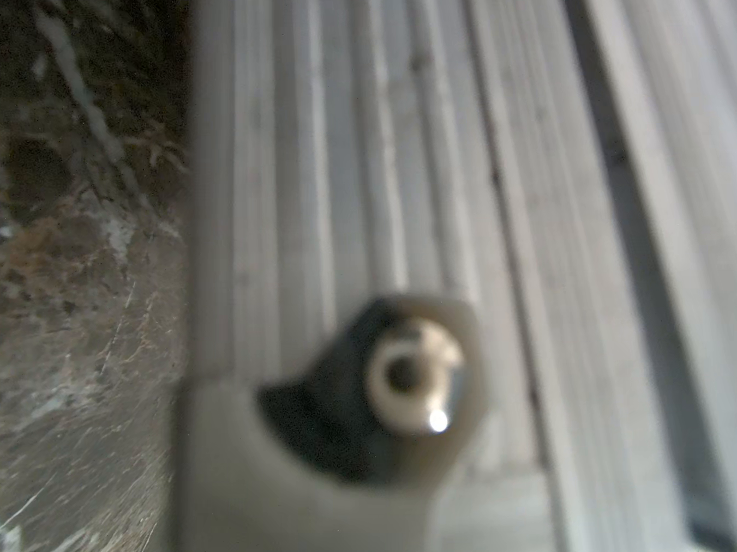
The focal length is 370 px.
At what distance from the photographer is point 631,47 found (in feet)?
0.179

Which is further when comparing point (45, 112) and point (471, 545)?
point (45, 112)

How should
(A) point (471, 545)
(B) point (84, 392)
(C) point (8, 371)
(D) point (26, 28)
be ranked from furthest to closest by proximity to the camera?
(B) point (84, 392) > (C) point (8, 371) > (D) point (26, 28) > (A) point (471, 545)

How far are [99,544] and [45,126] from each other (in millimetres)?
160

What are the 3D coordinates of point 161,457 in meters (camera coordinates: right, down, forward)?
(-0.103, 0.086, 0.204)

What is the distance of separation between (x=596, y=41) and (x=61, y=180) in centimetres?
11.9

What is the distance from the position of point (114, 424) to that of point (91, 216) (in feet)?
0.271

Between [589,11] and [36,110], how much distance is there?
0.110 metres

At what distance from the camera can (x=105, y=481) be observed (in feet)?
0.522

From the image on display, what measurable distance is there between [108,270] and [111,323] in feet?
0.064

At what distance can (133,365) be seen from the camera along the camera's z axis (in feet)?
0.504

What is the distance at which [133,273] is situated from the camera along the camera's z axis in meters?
0.136

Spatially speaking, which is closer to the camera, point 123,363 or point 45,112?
point 45,112

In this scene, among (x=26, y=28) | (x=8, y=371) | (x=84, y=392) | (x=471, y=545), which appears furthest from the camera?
(x=84, y=392)

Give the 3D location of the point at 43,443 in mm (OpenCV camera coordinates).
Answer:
(-92, 45, 120)

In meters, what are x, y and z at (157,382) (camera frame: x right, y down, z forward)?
(-0.090, 0.043, 0.175)

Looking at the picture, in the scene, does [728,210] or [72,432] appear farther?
[72,432]

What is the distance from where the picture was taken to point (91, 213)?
11.0 cm

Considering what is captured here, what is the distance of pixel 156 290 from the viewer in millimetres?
152

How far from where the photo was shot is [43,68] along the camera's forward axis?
8.5 cm

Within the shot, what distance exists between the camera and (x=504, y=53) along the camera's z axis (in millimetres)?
56

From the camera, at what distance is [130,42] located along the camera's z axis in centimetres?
10.4

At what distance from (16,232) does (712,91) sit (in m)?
0.140
